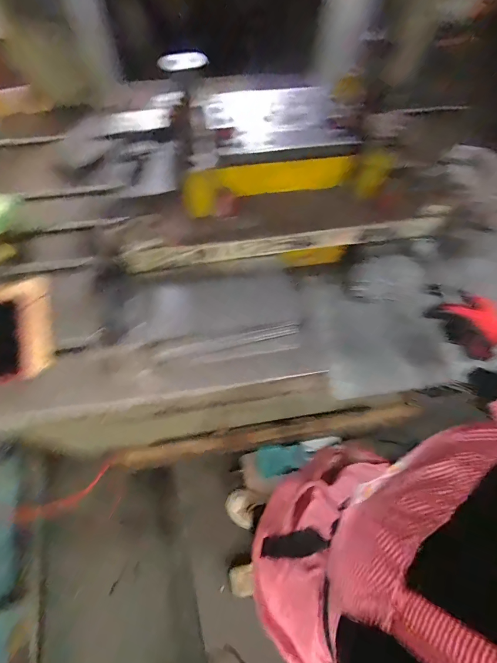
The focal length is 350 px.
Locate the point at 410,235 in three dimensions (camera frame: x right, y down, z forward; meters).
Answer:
(0.310, -0.183, 0.662)

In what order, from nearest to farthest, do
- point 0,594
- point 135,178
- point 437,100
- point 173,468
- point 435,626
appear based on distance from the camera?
point 435,626 < point 135,178 < point 437,100 < point 0,594 < point 173,468

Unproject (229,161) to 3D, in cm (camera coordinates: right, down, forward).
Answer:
(-3.1, -28.0, 57.1)

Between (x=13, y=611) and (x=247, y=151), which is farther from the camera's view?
(x=13, y=611)

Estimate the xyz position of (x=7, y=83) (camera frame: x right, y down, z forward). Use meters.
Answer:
(-0.724, -0.745, 1.042)

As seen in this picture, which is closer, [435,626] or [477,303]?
[435,626]

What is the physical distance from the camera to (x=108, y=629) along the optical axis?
131.0 cm

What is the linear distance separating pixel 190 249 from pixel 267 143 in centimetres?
22.5

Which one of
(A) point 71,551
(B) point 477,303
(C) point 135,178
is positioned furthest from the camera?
(A) point 71,551

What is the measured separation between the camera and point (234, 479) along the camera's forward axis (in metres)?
1.32

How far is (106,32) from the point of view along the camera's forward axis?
35.53 inches

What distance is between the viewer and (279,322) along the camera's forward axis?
1.982 ft

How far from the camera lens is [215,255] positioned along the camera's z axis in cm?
61.7

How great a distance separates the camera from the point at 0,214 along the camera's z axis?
59.3cm

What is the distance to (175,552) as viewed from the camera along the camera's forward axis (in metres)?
1.54

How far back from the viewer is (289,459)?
1316 mm

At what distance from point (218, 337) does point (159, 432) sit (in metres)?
0.76

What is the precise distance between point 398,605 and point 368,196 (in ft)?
2.06

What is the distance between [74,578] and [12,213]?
1394mm

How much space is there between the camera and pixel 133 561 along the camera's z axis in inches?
57.53

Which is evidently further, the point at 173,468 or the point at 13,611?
the point at 173,468

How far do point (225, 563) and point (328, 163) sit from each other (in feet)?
5.42

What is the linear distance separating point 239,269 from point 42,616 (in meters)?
1.43
